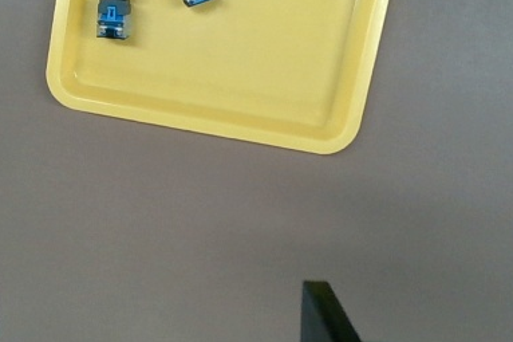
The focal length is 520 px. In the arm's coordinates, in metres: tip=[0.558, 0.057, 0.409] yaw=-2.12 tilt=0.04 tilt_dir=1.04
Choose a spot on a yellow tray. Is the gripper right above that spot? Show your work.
Yellow tray: pixel (267, 63)
Spot straight below the gripper: (187, 115)
Error right in the image ≈ 0.086 m
Error up in the image ≈ 0.054 m
Image right, in the arm's axes = (cos(yaw), sin(yaw)) = (cos(-2.12), sin(-2.12)) = (-0.522, -0.853)
Image up, in the arm's axes = (-sin(yaw), cos(yaw)) = (0.853, -0.522)
Move = error right · image right + error up · image up = 0.086 · (-0.522, -0.853) + 0.054 · (0.853, -0.522) = (0.001, -0.102) m
Target = tip + move = (0.558, 0.057) + (0.001, -0.102) = (0.559, -0.045) m
Length of the move = √(0.001² + (-0.102)²) = 0.102 m
Lined up (within 0.02 m)? 0.102 ≥ 0.02, so no
